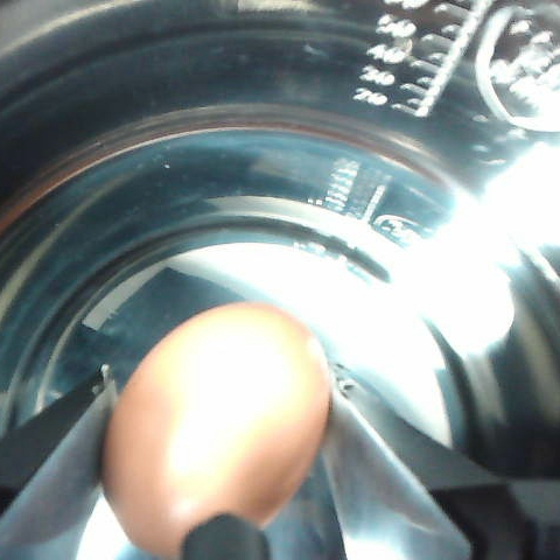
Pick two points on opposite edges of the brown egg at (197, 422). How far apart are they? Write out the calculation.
Real span ≈ 4.2 cm
Edge pixels: (125, 386), (305, 476)
Apparent span = √((305 - 125)² + (476 - 386)²) = 201 px
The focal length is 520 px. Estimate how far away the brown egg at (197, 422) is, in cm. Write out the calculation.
Depth = focal length × real span / apparent span = 520 × 4.2 / 201 = 10.9 cm
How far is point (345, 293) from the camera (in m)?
0.175
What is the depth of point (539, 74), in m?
0.100
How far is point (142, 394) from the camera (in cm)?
10.9
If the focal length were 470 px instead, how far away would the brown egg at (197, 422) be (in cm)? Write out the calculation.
Depth = focal length × real span / apparent span = 470 × 4.2 / 201 = 9.8 cm
